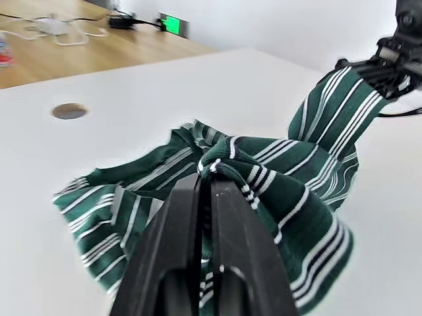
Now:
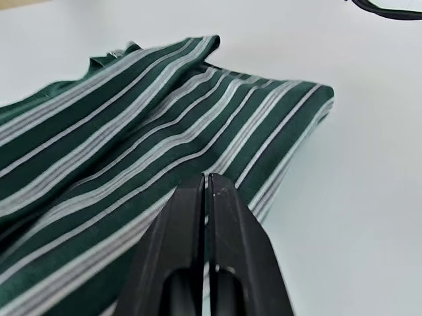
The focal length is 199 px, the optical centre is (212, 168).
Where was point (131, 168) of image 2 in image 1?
hidden
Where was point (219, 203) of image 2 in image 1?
on the gripper
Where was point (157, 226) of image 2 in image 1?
on the gripper
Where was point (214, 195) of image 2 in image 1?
on the gripper
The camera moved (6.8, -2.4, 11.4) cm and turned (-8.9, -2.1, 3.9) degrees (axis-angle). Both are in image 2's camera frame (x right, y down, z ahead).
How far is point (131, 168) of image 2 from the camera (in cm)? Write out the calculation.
Same point in image 1: hidden, so can't triangulate
Depth ~ 12.7 cm
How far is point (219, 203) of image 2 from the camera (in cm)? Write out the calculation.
Same point in image 1: it moves with the camera, so can't triangulate
Depth ~ 6.8 cm
